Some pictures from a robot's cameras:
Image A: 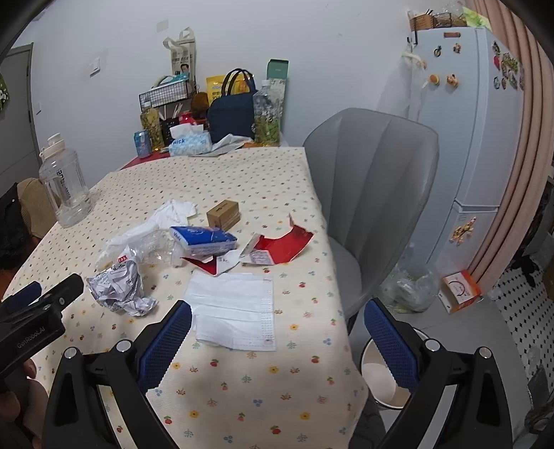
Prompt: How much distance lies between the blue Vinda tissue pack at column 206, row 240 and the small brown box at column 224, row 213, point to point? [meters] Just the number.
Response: 0.07

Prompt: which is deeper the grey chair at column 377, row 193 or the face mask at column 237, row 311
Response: grey chair

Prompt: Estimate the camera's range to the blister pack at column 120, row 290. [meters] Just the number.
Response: 0.17

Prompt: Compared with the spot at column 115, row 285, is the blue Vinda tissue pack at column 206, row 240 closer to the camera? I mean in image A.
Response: no

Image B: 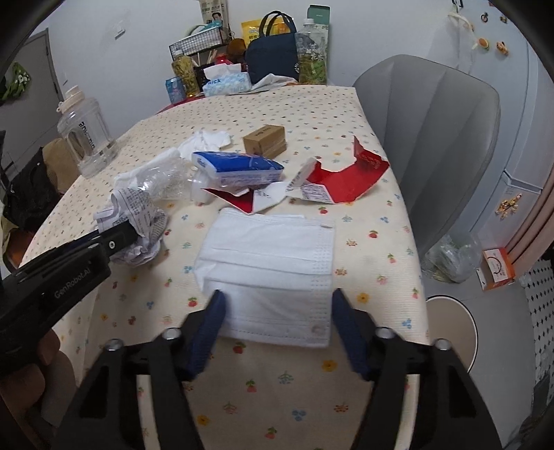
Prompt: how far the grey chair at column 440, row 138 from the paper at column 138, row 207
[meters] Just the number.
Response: 0.61

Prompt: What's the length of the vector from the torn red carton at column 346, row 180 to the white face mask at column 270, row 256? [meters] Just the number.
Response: 0.11

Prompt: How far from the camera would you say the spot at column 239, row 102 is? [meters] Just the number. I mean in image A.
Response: 0.68

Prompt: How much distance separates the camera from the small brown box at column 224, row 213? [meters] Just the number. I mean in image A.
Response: 0.31

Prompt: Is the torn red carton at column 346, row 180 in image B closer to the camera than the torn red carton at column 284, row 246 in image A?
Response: yes

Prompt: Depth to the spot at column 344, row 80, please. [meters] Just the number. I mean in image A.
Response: 0.91

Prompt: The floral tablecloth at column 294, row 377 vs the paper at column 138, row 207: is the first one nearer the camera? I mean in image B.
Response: yes

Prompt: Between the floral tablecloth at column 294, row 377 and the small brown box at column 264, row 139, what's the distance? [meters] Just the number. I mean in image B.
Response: 0.22

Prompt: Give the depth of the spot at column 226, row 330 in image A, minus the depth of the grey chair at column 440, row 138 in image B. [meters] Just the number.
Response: -0.19

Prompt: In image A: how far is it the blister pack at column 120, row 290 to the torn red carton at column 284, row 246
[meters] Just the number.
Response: 0.21

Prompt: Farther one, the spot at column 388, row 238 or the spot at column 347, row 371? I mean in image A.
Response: spot at column 388, row 238

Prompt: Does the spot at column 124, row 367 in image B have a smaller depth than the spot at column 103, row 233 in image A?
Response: yes

